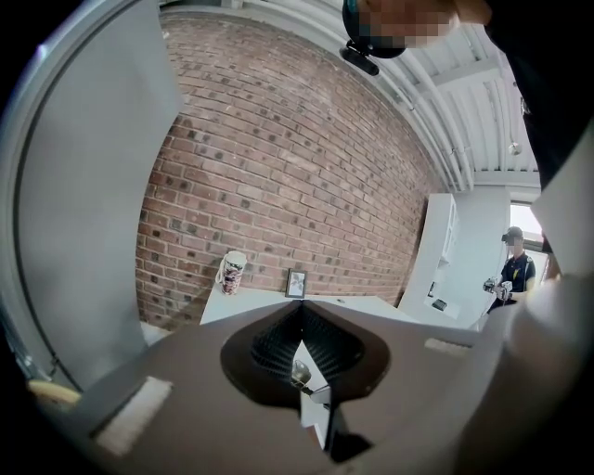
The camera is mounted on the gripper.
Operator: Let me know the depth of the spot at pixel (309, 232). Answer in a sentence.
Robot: Looking through the camera, the spot at pixel (309, 232) is about 736 mm away.
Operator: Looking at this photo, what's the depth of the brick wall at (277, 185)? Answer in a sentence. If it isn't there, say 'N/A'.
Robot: The depth of the brick wall at (277, 185) is 633 mm.
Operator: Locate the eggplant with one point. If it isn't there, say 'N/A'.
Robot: N/A
